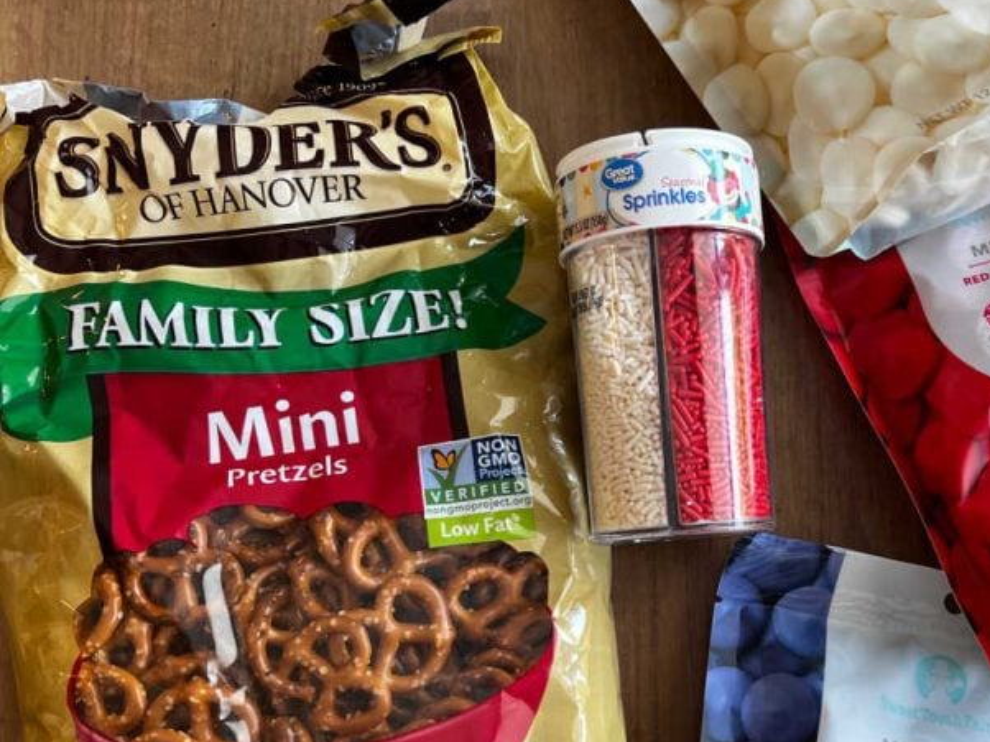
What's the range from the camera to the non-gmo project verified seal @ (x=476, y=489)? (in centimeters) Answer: Close to 57 centimeters.
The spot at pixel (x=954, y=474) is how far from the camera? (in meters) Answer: The depth is 0.58 meters.
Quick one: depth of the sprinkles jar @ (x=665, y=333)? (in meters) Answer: Depth: 0.55 meters.
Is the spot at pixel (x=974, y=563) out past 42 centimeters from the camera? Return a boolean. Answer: True
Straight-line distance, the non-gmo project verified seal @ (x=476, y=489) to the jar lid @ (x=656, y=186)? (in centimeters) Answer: Roughly 11 centimeters.
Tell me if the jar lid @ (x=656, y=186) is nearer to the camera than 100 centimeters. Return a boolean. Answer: True
